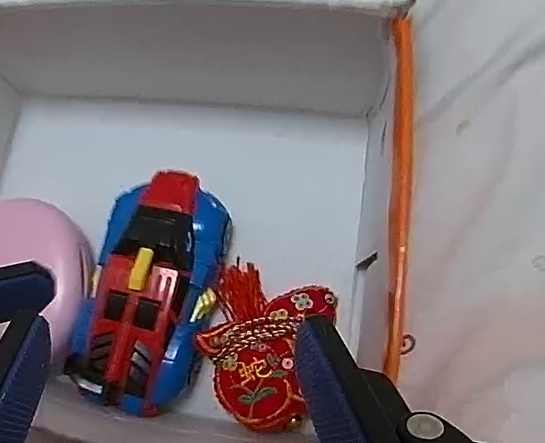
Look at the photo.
Estimate how far from the lens the surface at 293,193 is. Round it. Somewhere near 0.27 metres.
Find the distance between the surface at 92,87 and the camera. Round it. Maybe 0.28 metres.
If you stretched a string from the surface at 32,230 straight to the surface at 293,193, how long would it be? Round it. Roughly 0.13 metres.
dist the surface at 184,7 to the surface at 14,67? Round it. About 0.12 metres.
Find the distance between the surface at 14,67 and the camera. Round it. Approximately 0.26 metres.
Of the surface at 32,230 and the surface at 184,7, which sits deeper in the scene? The surface at 32,230, I'd say.
What's the distance to the surface at 461,360 from the camera position? Round it. It's about 0.23 metres away.
The surface at 141,312 — depth? Round it. It's 0.21 metres away.
